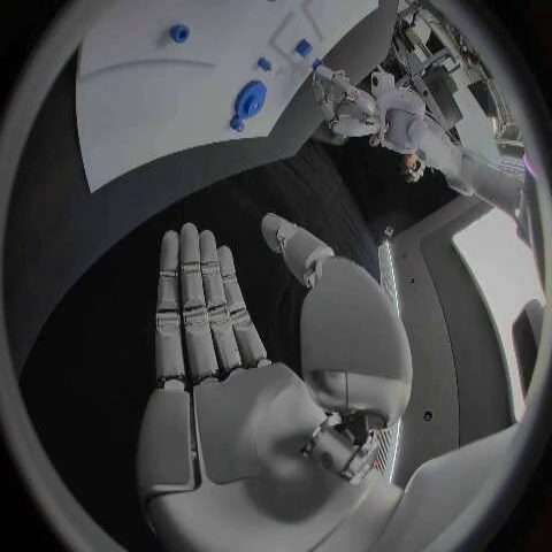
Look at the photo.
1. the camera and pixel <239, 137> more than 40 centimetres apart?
no
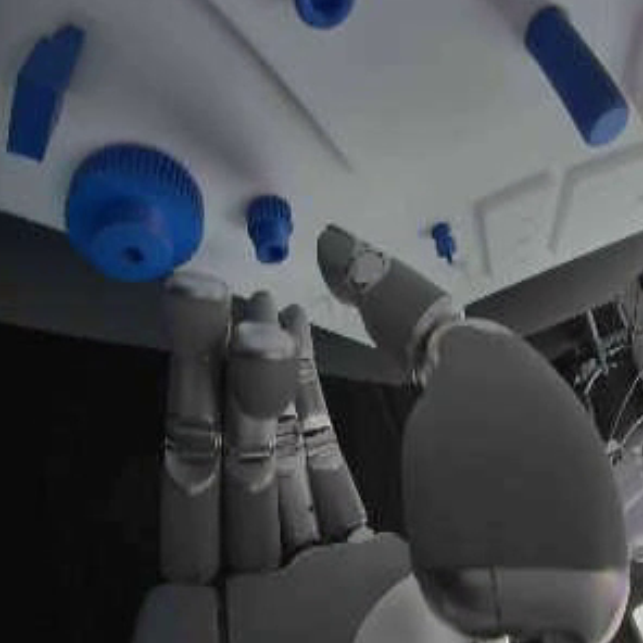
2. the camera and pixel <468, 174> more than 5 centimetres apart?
yes
